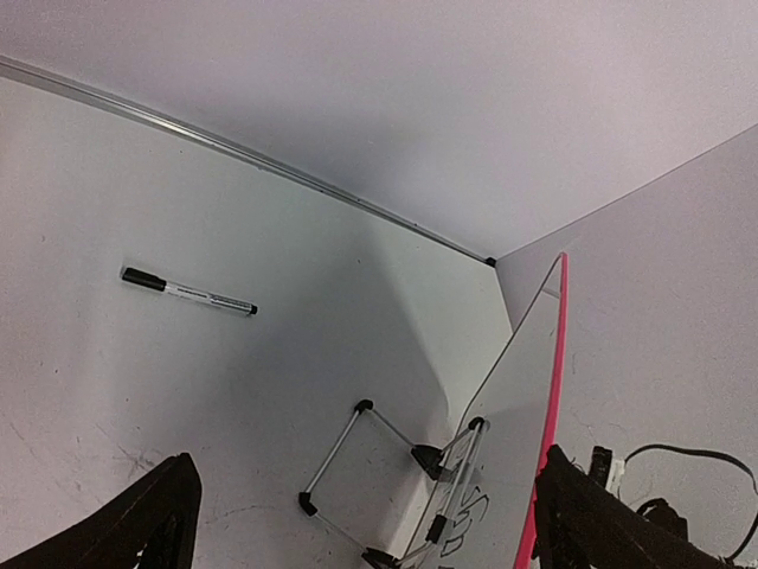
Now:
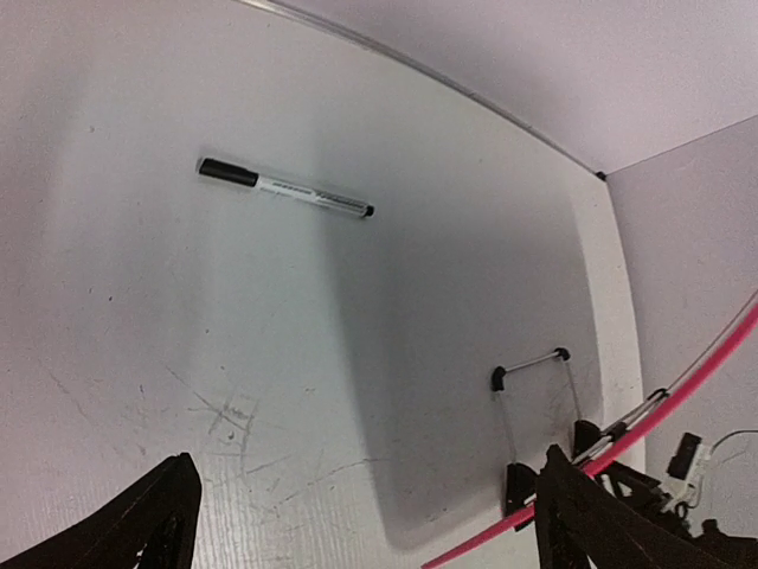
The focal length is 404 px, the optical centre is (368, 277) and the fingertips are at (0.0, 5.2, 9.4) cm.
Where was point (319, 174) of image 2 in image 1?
[215, 280]
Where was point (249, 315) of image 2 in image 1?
[158, 389]
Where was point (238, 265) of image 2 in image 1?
[150, 351]
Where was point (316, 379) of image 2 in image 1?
[211, 440]
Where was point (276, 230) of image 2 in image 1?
[179, 325]
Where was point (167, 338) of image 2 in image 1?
[97, 403]
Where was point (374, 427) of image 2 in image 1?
[260, 480]
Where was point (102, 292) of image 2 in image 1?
[50, 366]
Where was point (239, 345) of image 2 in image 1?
[151, 411]
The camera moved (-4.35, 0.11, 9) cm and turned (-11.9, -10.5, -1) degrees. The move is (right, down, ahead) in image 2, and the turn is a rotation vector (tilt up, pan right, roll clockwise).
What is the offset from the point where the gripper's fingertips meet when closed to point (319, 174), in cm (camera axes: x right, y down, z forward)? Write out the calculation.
In image 1: (215, 280)
Lens distortion: too large to triangulate
Estimated depth ≈ 31.6 cm
Right of the camera ≈ -4.0 cm
Down from the camera ≈ -8.2 cm
From the fingertips = (right, down, depth) - fingertips = (-4.0, -8.2, 31.6) - (0.0, 5.2, 9.4) = (-4.0, -13.4, 22.2) cm
Would closing now pinch that exact spot? no
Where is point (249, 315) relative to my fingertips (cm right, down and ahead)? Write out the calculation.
In image 1: (158, 389)
Lens distortion: too large to triangulate
Estimated depth ≈ 25.7 cm
Right of the camera ≈ -7.9 cm
Down from the camera ≈ 2.6 cm
From the fingertips = (right, down, depth) - fingertips = (-7.9, 2.6, 25.7) - (0.0, 5.2, 9.4) = (-7.9, -2.6, 16.3) cm
Would closing now pinch that exact spot? no
